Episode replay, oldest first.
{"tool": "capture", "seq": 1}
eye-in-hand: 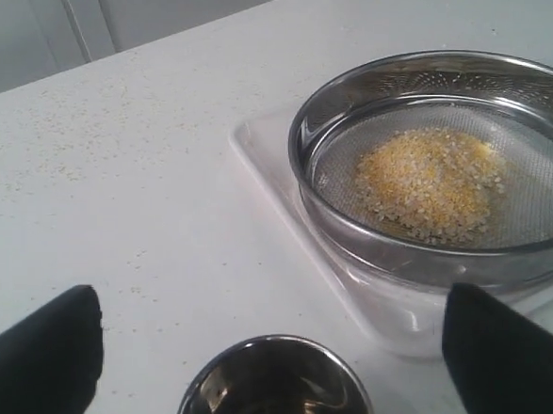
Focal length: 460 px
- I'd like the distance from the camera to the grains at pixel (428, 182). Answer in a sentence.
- The camera's distance to the grains at pixel (428, 182) comes out to 32.2 centimetres.
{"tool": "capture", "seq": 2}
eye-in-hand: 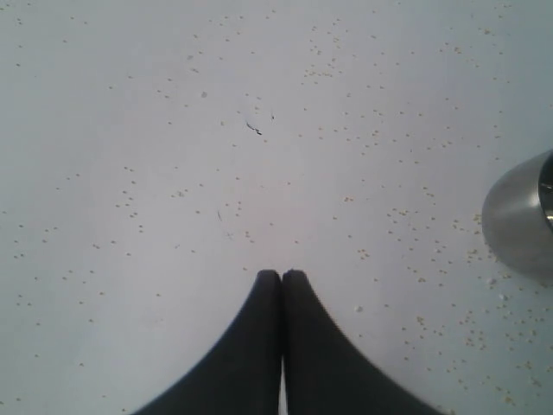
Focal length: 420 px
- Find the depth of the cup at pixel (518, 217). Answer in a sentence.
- The depth of the cup at pixel (518, 217) is 23.4 centimetres.
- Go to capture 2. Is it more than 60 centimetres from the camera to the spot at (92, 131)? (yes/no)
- No
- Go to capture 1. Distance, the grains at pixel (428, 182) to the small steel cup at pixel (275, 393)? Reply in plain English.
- Straight-line distance, the grains at pixel (428, 182) to the small steel cup at pixel (275, 393): 18.7 centimetres.
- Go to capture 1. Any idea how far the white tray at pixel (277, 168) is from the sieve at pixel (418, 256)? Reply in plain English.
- Straight-line distance, the white tray at pixel (277, 168) to the sieve at pixel (418, 256): 15.3 centimetres.
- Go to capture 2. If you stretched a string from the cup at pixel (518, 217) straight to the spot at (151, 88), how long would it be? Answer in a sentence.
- The distance of the cup at pixel (518, 217) from the spot at (151, 88) is about 26.4 centimetres.
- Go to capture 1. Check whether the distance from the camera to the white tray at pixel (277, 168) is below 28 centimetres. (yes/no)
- No
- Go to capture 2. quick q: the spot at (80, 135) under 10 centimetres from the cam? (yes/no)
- No
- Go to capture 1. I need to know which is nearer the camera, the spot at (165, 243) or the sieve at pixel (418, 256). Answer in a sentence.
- Out of the spot at (165, 243) and the sieve at pixel (418, 256), closest to the camera is the sieve at pixel (418, 256).
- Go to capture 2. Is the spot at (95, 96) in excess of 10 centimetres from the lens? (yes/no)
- Yes
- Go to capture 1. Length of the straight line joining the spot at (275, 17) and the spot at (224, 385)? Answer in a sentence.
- From the spot at (275, 17) to the spot at (224, 385) it is 53.4 centimetres.
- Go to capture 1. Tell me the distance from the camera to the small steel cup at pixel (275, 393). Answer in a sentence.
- Relative to the camera, the small steel cup at pixel (275, 393) sits at a depth of 20.0 centimetres.
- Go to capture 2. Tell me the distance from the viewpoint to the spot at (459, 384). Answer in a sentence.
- In camera coordinates, the spot at (459, 384) has a depth of 26.7 centimetres.
